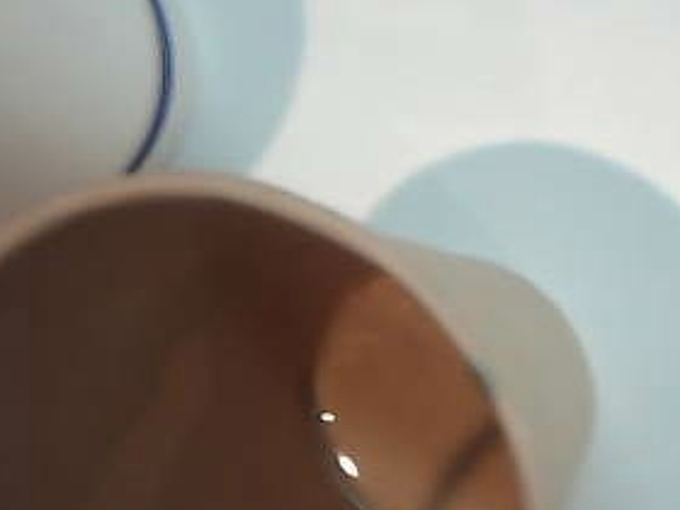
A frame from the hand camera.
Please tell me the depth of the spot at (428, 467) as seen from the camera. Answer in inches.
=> 7.8 in.
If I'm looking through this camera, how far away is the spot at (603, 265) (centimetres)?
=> 18.5 cm.
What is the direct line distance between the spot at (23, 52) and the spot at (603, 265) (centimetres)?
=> 9.4 cm.
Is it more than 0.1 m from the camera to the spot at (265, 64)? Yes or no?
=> Yes.
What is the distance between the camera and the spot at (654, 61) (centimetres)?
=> 18.0 cm.
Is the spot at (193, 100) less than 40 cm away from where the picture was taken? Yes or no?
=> Yes.
